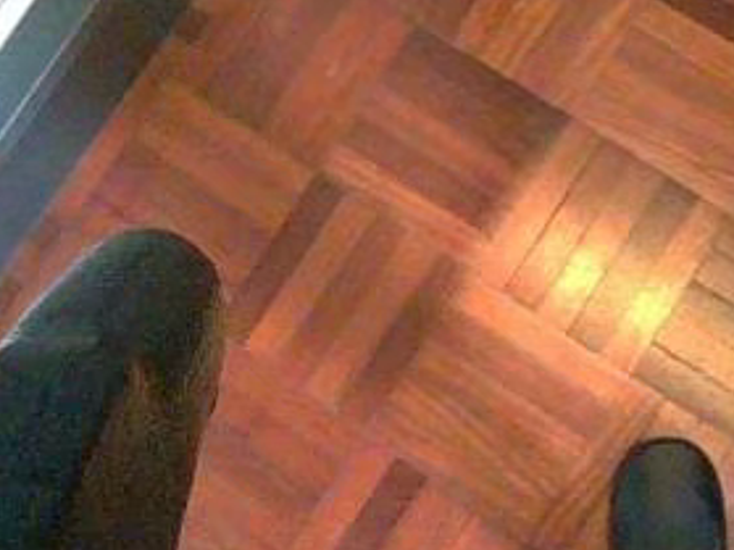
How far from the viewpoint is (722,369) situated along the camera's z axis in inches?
25.54

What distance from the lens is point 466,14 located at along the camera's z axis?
698 mm

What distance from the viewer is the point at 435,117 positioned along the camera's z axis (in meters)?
0.692

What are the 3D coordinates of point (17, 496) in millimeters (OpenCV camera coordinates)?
(-20, 13, 65)

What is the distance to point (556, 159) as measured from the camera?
2.226 feet

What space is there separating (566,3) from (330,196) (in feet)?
0.654

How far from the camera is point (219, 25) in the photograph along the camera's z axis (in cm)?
71.6

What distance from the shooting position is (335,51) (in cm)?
70.5

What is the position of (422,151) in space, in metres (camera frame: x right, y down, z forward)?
(0.036, -0.080, 0.690)

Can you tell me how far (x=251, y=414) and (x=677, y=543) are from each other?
0.270 meters

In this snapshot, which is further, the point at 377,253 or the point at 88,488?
the point at 377,253

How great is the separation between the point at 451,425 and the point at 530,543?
0.283 feet

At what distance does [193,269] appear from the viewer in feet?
0.319

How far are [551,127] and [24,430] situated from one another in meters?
0.636

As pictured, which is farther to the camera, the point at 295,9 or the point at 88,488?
the point at 295,9

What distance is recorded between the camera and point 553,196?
2.218 ft

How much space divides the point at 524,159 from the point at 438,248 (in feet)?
0.262

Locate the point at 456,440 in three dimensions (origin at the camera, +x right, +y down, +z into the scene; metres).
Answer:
(0.056, 0.102, 0.667)

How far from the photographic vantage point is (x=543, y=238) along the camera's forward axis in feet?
2.210

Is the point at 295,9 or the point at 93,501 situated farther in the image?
the point at 295,9

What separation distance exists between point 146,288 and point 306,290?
60.2 cm
